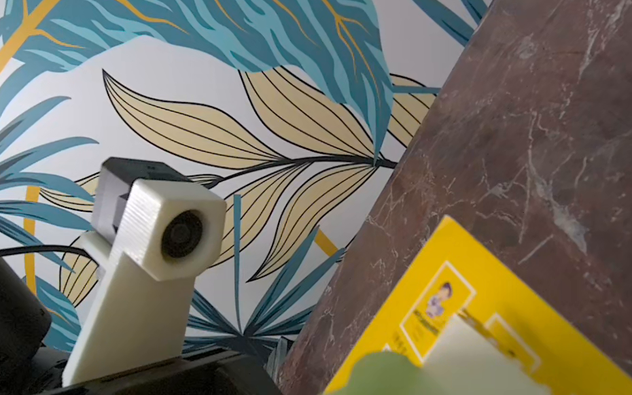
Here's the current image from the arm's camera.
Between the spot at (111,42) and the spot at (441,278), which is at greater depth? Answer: The spot at (111,42)
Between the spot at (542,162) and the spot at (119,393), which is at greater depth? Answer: The spot at (542,162)
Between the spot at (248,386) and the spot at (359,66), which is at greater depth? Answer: The spot at (359,66)
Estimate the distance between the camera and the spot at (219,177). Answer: Approximately 56.8 cm
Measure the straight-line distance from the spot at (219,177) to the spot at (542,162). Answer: Approximately 40.3 cm
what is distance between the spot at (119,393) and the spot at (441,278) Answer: Approximately 11.7 cm
